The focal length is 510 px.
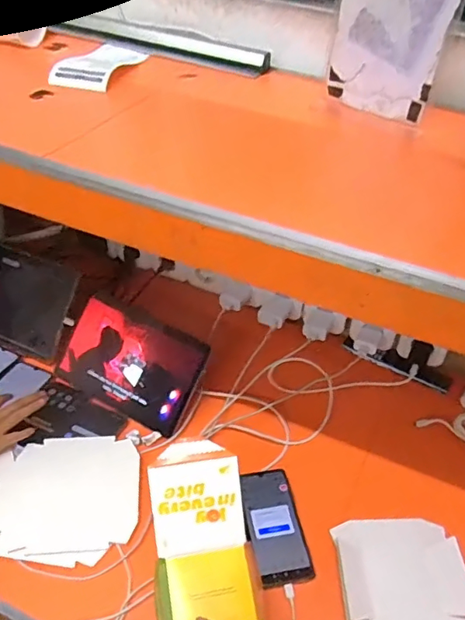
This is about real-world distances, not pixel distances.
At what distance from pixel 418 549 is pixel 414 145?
0.534 m

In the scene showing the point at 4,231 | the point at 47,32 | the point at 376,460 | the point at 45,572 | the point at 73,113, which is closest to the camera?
the point at 45,572

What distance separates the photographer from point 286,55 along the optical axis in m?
0.842

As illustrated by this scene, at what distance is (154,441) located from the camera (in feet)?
2.641

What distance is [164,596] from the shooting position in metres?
0.519

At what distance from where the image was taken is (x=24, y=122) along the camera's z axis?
0.693 metres

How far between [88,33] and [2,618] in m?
0.866

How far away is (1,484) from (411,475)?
2.051ft

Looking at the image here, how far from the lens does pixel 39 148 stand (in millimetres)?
678

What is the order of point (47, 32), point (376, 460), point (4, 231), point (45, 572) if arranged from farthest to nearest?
point (4, 231)
point (47, 32)
point (376, 460)
point (45, 572)

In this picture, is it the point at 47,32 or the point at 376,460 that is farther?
the point at 47,32

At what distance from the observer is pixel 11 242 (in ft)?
3.727

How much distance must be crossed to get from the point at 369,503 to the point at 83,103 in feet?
2.308

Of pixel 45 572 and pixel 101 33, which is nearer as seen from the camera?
pixel 45 572

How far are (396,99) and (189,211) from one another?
0.342m

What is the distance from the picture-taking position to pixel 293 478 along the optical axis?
31.07 inches

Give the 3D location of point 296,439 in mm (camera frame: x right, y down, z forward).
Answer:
(107, 219, 824)

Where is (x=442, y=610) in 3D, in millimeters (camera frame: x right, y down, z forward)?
(275, 392, 605)

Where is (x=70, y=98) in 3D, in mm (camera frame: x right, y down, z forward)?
(-208, -266, 711)

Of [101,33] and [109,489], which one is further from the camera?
[101,33]

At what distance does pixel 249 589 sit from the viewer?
52.7 cm

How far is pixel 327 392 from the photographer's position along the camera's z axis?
0.878 metres

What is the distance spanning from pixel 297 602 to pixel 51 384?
0.549 meters
